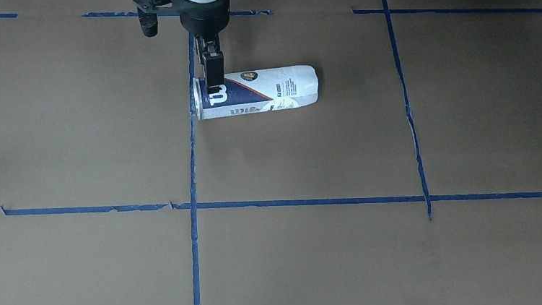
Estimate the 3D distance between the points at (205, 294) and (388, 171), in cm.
38.2
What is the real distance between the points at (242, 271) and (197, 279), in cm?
7.2
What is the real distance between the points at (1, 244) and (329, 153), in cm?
56.7
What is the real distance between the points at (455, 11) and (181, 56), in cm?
57.1
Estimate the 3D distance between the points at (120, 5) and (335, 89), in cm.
45.7
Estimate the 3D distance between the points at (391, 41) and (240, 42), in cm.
30.2
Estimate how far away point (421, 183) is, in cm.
87.2
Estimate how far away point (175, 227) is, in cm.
81.6
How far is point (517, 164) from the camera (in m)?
0.888
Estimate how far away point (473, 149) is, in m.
0.898
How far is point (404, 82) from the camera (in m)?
0.957
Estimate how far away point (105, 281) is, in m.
0.778
